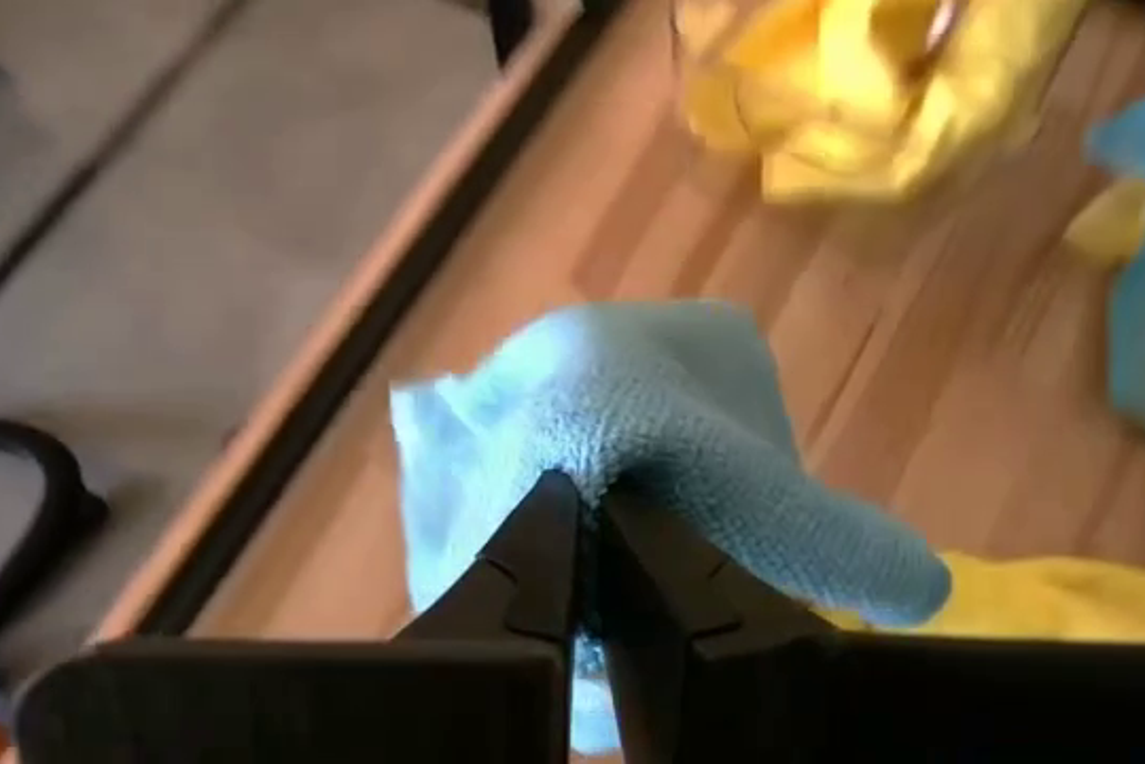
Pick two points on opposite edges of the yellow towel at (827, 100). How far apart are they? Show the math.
True span ≈ 17.5 cm
Opposite edges: (683, 100), (1035, 100)
Apparent span = 1035 − 683 = 352 px
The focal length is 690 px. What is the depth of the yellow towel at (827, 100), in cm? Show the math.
Distance = focal length × true span / apparent span = 690 × 17.5 / 352 = 34.3 cm
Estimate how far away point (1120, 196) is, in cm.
36.9
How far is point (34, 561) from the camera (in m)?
1.174
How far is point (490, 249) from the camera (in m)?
0.413
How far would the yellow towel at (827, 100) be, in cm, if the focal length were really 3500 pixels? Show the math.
Distance = focal length × true span / apparent span = 3500 × 17.5 / 352 = 174.0 cm
